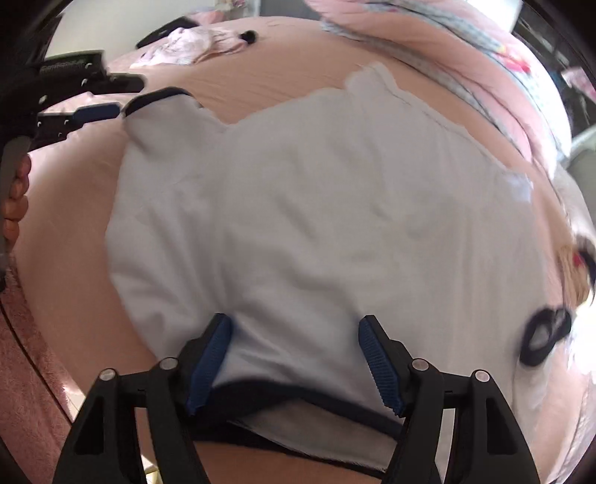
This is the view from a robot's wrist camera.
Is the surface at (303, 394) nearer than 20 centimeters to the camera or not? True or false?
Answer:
true
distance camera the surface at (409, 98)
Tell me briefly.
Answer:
Roughly 22.2 centimeters from the viewpoint.
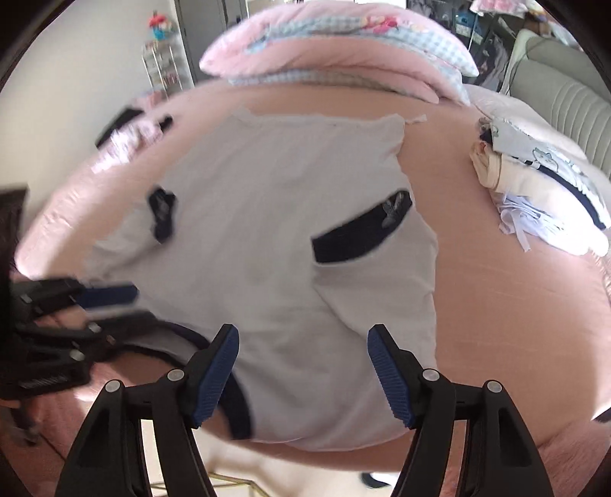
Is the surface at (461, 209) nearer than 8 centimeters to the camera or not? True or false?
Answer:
false
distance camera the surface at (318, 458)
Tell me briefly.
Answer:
Roughly 9.4 centimeters from the viewpoint.
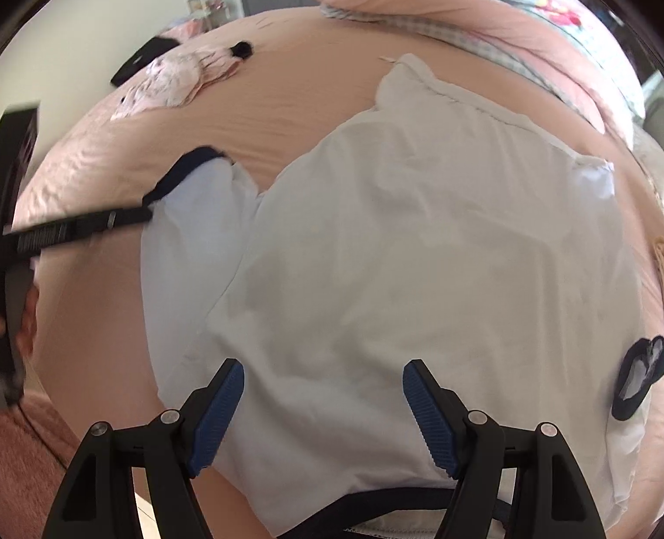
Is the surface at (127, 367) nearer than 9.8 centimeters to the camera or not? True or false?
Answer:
false
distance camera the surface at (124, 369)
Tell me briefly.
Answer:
Roughly 13.3 centimeters from the viewpoint.
